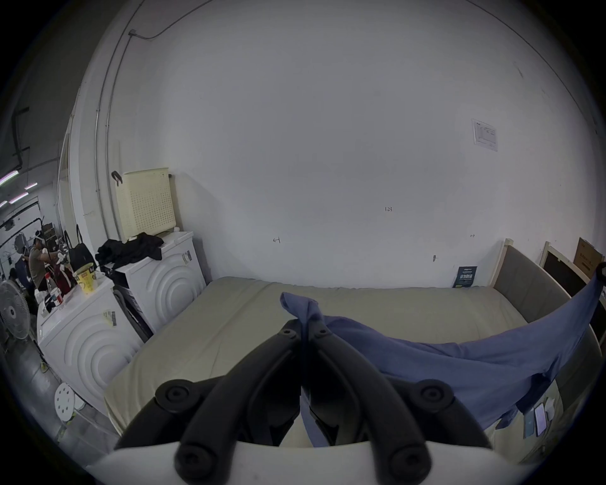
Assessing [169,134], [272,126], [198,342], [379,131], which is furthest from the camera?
[169,134]

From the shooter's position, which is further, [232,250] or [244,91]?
[232,250]

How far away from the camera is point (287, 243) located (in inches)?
42.67

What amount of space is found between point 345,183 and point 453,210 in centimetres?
65.9

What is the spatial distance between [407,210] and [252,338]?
0.994 m

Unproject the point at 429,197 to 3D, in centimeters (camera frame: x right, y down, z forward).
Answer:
(68.2, -24.6, 79.5)

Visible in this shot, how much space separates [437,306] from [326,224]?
0.779m

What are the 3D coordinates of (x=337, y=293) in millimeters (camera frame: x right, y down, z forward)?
(196, 288, 982)

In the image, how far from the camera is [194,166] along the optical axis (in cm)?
103.4

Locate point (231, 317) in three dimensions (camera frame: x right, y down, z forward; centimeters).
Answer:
(-36.1, 37.6, 81.2)

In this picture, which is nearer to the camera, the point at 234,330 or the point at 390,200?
the point at 234,330

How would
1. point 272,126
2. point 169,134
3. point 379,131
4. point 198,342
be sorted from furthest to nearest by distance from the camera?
1. point 169,134
2. point 272,126
3. point 379,131
4. point 198,342

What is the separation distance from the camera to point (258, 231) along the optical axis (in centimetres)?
110.0

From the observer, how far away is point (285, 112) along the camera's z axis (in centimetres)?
80.1

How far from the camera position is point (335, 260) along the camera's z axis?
105.1 cm

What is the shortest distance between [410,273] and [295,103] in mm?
1183

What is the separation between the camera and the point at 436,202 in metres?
0.793

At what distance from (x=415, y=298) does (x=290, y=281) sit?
78.7cm

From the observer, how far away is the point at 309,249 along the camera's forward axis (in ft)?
3.497

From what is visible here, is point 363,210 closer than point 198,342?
No

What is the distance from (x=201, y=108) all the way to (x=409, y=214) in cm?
147.5

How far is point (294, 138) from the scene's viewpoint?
33.47 inches

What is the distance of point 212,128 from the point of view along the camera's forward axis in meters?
0.907
